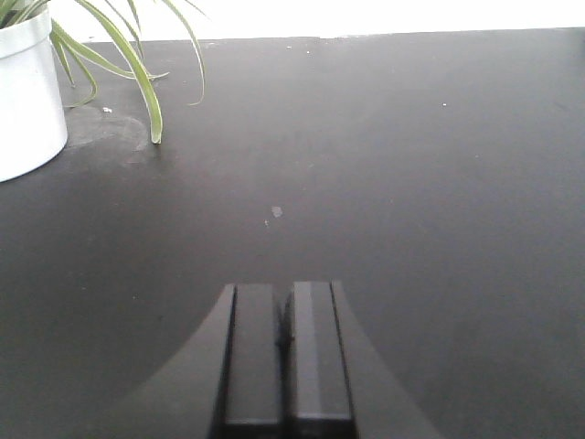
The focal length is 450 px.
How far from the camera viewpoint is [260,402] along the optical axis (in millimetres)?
80

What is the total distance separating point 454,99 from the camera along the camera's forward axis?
0.535m

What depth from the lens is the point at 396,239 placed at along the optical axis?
33.7cm

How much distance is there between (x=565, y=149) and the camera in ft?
1.419

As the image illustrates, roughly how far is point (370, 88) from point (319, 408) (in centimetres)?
53.4

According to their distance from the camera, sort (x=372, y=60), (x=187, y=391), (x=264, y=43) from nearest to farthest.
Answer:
(x=187, y=391) < (x=372, y=60) < (x=264, y=43)

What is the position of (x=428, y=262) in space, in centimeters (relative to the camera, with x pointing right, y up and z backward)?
(10.2, -4.4, -31.7)

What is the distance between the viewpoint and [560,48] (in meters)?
0.662

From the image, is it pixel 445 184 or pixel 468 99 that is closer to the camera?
pixel 445 184

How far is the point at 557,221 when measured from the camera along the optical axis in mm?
347

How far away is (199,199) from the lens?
387 mm

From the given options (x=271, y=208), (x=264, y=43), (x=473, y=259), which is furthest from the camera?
(x=264, y=43)

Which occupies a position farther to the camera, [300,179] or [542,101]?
[542,101]

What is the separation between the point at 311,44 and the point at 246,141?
31.1cm

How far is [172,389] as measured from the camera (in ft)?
0.253

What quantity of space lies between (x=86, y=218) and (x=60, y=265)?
2.17 inches

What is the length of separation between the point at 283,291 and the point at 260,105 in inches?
11.71

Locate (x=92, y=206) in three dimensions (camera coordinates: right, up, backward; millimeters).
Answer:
(-159, -5, -381)

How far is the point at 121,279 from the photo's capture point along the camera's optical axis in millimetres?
311

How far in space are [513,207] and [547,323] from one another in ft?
0.387

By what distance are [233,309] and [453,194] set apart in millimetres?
317

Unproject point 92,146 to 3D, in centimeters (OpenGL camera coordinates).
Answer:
(-19.4, 5.4, -46.3)

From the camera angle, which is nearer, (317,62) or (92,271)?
(92,271)
